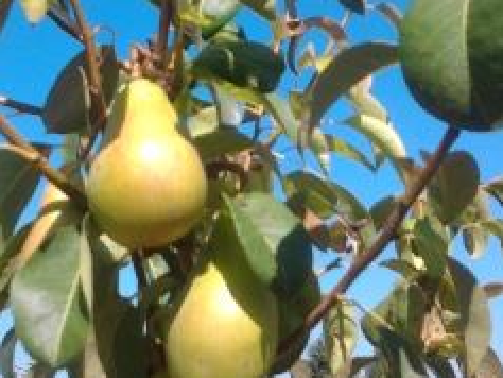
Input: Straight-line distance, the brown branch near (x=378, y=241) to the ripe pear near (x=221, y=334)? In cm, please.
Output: About 9.7cm apart.
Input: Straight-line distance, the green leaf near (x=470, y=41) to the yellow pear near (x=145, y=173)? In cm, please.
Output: About 18.5cm apart.
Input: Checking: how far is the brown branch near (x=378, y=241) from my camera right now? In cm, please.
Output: 81.9cm, roughly.
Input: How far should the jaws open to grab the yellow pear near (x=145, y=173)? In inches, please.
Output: Close to 2.3in.
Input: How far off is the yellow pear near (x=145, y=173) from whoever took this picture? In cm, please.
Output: The camera is 82.4cm from the yellow pear near (x=145, y=173).
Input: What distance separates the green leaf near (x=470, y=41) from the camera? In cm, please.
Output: Close to 73.8cm.
